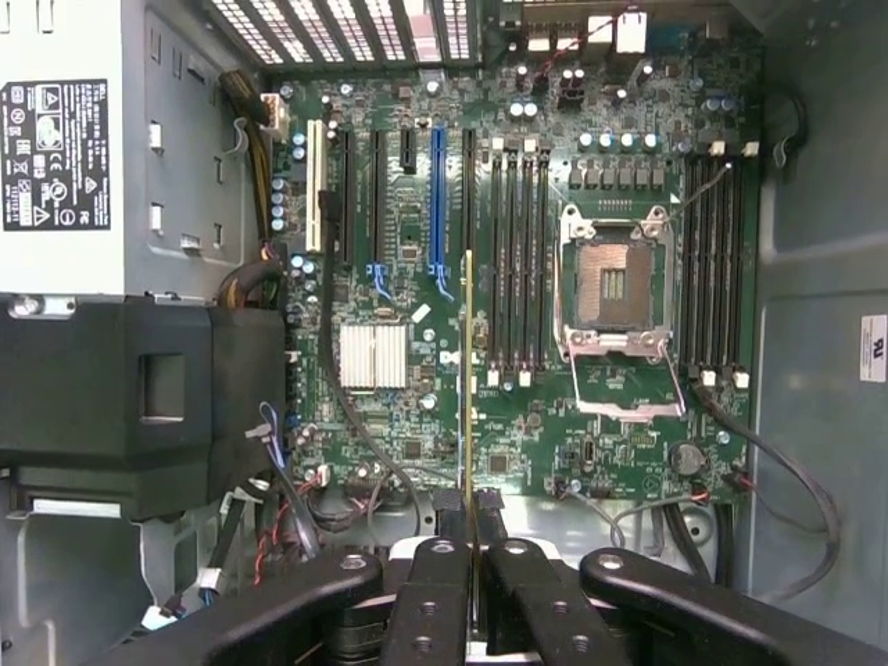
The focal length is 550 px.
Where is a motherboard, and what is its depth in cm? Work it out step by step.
Location: (547, 218)
Edges: (290, 261), (754, 269)
Size in pixels = sqrt((754 - 290)^2 + (269 - 261)^2) = 464 px
Physical size ≈ 30.4 cm
Depth = focal length * physical size / size in pixels = 550 * 30.4 / 464 = 36.0 cm
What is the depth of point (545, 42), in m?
0.341
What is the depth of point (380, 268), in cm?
35.8
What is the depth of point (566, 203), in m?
0.359
